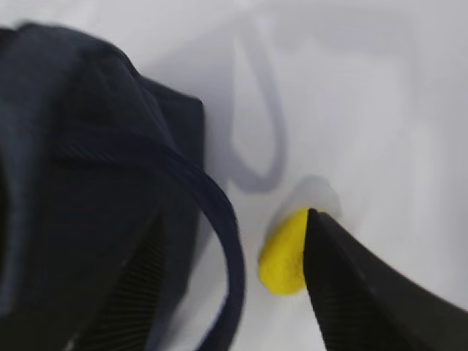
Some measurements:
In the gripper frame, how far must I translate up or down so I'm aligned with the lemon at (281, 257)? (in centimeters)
Approximately 10.9 centimetres down.

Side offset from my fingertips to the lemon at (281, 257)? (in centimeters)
4.0 centimetres right, more or less.

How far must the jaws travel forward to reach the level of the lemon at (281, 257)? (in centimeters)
12.2 centimetres more.

